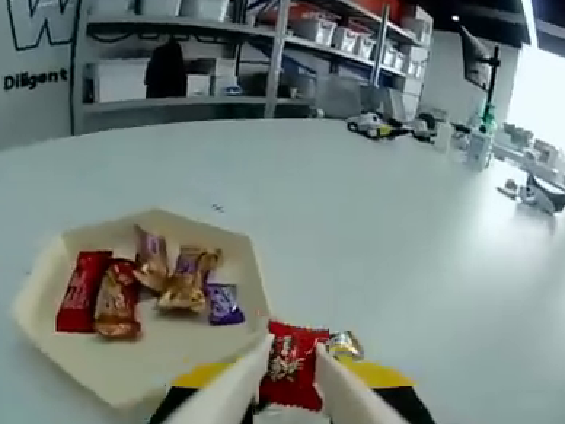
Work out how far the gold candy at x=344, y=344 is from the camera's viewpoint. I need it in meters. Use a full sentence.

The camera sees the gold candy at x=344, y=344 at a depth of 0.210 meters.

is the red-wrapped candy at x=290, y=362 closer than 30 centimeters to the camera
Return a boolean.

True

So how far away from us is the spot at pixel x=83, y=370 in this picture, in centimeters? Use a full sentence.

Along the camera's viewing axis, the spot at pixel x=83, y=370 is 15.0 centimeters out.

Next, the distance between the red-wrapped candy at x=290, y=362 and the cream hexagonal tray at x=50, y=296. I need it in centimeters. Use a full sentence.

The vector from the red-wrapped candy at x=290, y=362 to the cream hexagonal tray at x=50, y=296 has a length of 20.3 centimeters.

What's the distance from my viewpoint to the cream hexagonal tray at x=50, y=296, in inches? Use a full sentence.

The camera is separated from the cream hexagonal tray at x=50, y=296 by 7.5 inches.

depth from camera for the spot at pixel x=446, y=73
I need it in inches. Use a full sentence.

The spot at pixel x=446, y=73 is at a depth of 175.6 inches.

